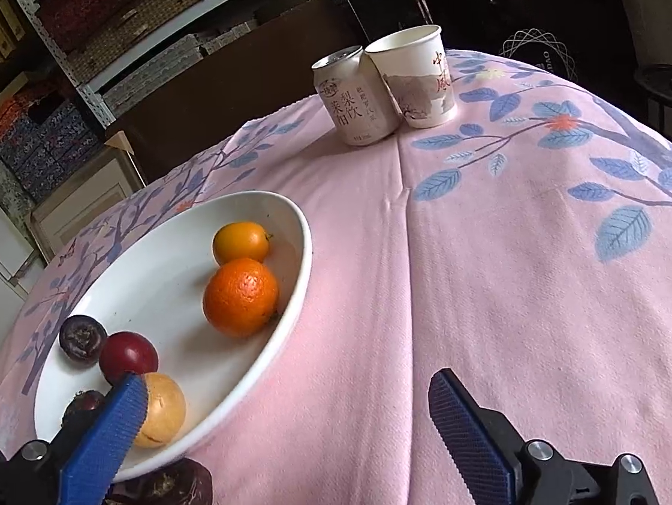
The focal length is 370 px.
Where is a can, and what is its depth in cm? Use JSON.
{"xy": [348, 83], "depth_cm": 29.8}
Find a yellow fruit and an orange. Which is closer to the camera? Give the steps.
Yellow fruit: at (238, 240), depth ≈ 25.1 cm
Orange: at (242, 289), depth ≈ 19.3 cm
Depths: 19.3 < 25.1
Answer: orange
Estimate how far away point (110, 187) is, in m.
1.20
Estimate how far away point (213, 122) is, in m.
1.11
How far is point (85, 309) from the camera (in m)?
0.32
